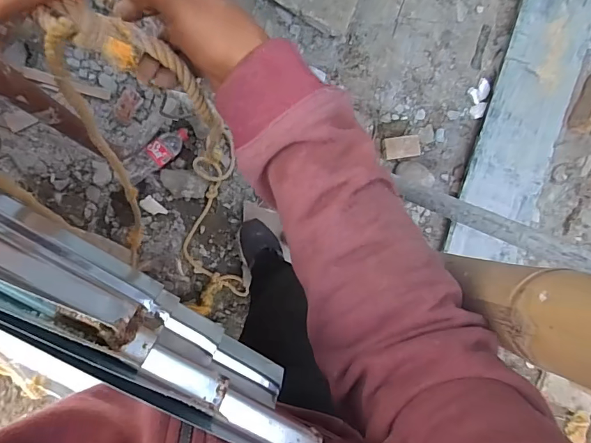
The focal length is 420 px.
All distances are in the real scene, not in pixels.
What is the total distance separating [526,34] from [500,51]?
0.07 meters

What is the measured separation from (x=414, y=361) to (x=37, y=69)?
1.18 meters

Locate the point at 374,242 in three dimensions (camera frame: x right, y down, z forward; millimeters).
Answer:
(48, 13, 260)

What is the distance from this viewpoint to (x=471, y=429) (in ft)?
0.64

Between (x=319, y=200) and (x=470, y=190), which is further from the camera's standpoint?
(x=470, y=190)

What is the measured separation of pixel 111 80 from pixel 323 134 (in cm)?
98.2

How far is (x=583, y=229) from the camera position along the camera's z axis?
1217mm

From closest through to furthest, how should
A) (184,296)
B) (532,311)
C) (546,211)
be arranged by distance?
(532,311) < (184,296) < (546,211)

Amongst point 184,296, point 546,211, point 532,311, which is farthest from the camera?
point 546,211

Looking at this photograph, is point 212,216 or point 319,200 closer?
point 319,200

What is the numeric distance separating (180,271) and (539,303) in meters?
0.94

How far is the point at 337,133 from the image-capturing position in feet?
0.86

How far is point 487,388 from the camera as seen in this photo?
217mm

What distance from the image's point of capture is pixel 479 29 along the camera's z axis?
1173mm

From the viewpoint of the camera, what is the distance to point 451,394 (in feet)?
0.69

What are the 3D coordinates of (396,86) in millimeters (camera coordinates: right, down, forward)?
(272, -364, 1159)

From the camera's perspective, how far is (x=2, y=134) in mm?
1033

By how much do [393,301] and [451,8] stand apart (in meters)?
1.14

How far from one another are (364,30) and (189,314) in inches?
40.28

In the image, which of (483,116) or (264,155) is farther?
(483,116)

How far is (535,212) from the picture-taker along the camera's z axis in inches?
47.41

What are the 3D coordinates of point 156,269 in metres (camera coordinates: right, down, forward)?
(-0.365, 0.125, 1.094)

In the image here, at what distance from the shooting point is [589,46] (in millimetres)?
1189
